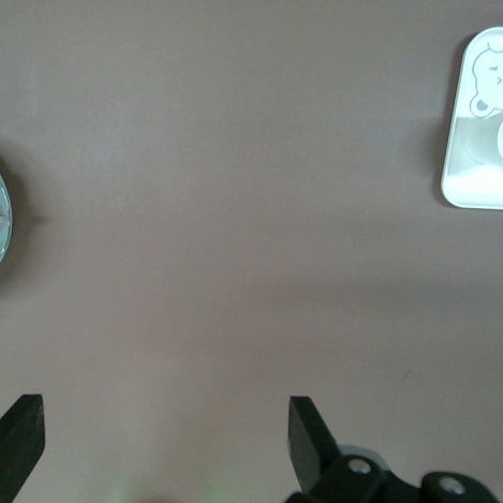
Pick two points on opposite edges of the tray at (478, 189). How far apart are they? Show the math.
Physical size ≈ 22.3 cm
Edge pixels: (486, 30), (486, 208)
Apparent size = 208 - 30 = 178 px
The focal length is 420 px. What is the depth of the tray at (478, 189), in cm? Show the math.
Depth = focal length × physical size / apparent size = 420 × 22.3 / 178 = 52.6 cm
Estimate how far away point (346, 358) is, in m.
0.621
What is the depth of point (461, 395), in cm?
62.0
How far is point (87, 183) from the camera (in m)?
0.595
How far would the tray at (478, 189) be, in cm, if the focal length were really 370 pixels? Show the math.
Depth = focal length × physical size / apparent size = 370 × 22.3 / 178 = 46.4 cm
